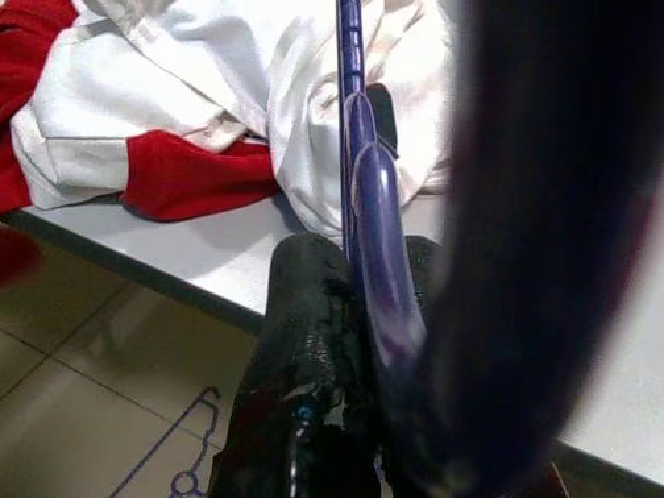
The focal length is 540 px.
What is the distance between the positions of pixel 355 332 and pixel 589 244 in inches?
1.95

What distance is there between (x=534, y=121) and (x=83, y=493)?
0.978 meters

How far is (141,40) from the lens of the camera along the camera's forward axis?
0.254 metres

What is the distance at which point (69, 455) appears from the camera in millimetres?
883

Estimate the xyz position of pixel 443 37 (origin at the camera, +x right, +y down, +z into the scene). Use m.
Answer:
(0.068, -0.128, 0.310)

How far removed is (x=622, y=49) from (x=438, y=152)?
0.236 meters

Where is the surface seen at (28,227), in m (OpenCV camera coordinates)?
(-0.151, -0.011, 0.259)

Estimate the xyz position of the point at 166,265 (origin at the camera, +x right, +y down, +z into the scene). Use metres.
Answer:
(-0.078, 0.008, 0.250)

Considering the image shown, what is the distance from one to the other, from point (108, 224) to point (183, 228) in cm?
3.6

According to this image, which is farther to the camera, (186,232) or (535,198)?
(186,232)

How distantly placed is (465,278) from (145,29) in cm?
24.0

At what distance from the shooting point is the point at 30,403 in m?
0.932

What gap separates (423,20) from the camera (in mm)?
355

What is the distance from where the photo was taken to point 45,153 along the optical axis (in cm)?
23.6

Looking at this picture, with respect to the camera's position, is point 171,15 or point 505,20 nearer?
point 505,20

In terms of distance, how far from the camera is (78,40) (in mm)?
246

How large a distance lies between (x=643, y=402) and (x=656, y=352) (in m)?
0.036

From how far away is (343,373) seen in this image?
2.65 inches

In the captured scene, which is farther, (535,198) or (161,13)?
(161,13)

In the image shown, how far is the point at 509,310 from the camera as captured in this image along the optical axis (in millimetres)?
70

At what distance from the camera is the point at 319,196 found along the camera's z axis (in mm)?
242
